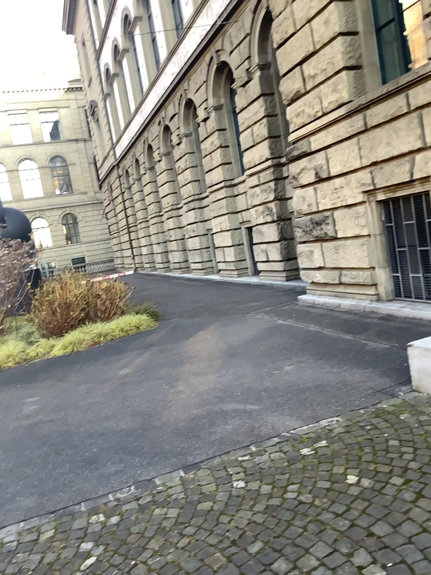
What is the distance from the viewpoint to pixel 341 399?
13.7 feet

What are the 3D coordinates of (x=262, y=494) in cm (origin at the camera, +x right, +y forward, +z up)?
(30, 291, -131)

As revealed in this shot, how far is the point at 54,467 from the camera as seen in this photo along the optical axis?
3.86 meters

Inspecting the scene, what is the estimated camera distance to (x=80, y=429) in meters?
4.55

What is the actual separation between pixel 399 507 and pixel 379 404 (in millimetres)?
1398

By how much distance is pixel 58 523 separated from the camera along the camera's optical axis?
303 cm

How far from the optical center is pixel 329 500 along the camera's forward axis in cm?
272

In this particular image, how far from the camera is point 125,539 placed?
2732mm

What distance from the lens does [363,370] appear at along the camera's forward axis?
467 centimetres

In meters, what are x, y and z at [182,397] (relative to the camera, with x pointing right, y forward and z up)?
(-0.34, 4.98, -1.22)

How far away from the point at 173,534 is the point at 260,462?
863 mm

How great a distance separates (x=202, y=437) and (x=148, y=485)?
2.40 ft

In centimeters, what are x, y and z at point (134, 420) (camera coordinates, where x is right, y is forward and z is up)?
(-76, 455, -133)

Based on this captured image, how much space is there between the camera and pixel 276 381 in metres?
4.95

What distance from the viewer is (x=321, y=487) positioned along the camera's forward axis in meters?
2.87
